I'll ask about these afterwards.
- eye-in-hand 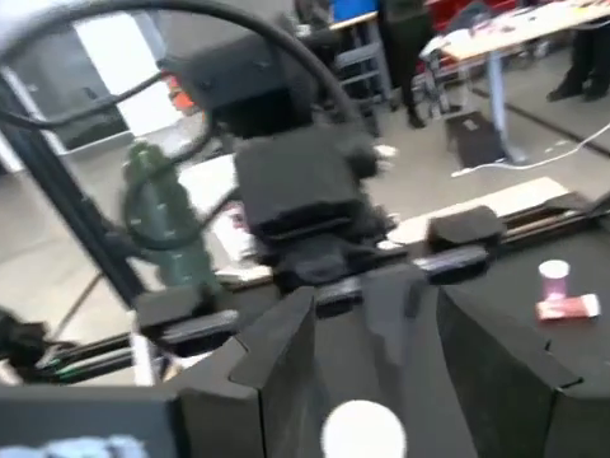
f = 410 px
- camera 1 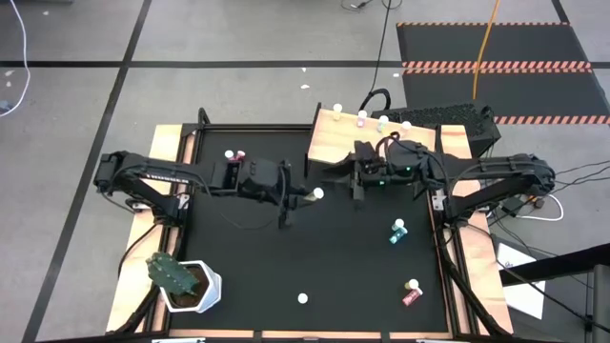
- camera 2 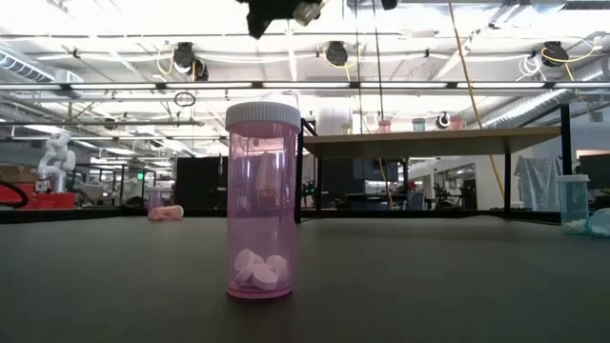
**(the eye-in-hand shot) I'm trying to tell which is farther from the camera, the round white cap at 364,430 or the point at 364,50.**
the point at 364,50

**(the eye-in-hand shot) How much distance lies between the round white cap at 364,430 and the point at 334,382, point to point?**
~415 mm

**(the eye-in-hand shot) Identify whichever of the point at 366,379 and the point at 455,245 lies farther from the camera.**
the point at 366,379

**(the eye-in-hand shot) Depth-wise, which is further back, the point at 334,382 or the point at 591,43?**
the point at 591,43

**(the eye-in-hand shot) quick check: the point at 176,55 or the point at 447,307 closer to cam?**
the point at 447,307

